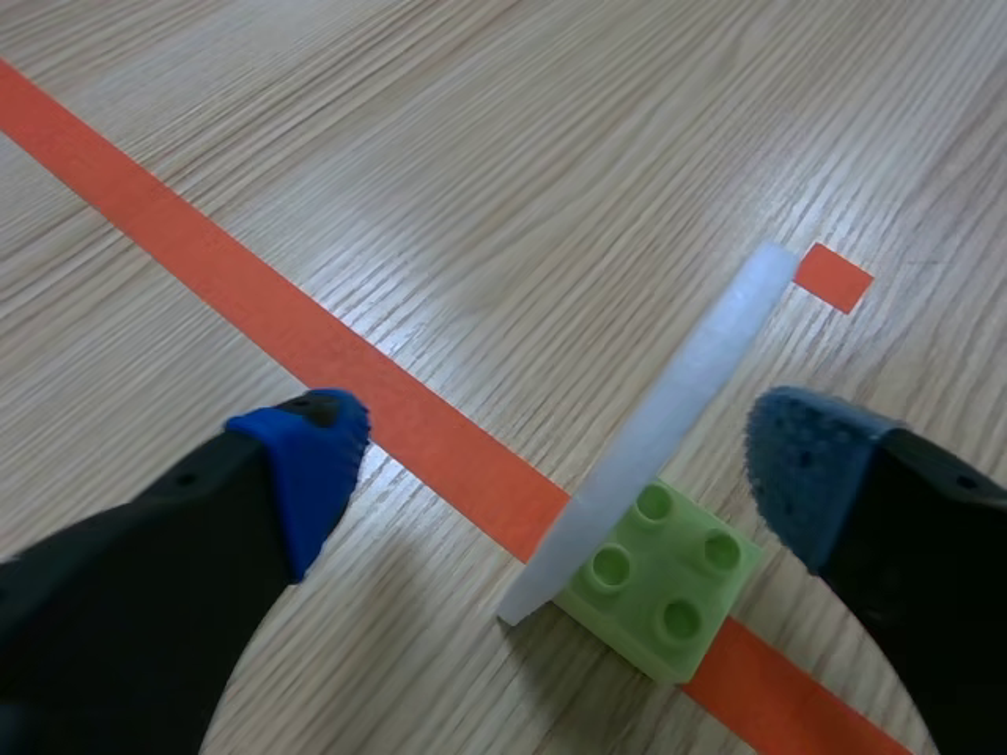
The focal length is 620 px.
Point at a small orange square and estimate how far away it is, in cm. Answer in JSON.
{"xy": [829, 276], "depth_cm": 18.0}
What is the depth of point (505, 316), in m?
0.170
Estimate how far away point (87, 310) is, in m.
0.167
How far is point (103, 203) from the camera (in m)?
0.184
